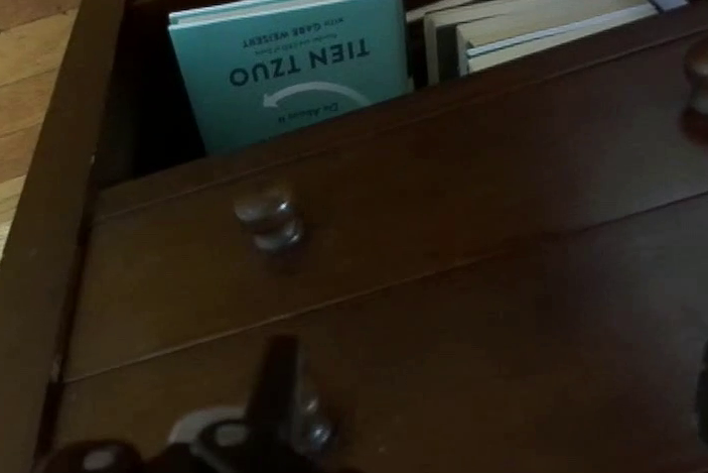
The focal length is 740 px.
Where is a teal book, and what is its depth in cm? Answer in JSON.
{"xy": [303, 58], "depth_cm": 52.9}
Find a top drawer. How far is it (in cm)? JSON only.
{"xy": [504, 188], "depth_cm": 29.9}
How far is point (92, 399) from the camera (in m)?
0.276
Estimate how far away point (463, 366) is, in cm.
24.3
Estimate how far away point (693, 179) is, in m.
0.274
